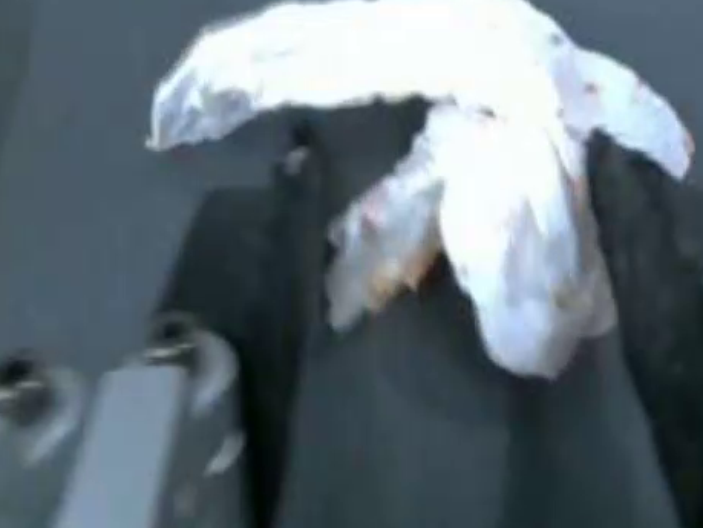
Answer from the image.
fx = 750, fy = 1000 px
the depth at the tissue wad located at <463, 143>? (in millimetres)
Its depth is about 117 millimetres.
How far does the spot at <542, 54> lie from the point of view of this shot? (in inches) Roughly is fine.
Around 5 inches.
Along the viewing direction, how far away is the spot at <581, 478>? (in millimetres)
About 123 millimetres from the camera.
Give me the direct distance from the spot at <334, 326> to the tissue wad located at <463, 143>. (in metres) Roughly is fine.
Just about 0.03 metres.
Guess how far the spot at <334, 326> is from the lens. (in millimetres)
124 millimetres or so.
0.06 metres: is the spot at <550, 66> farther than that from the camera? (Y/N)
Y
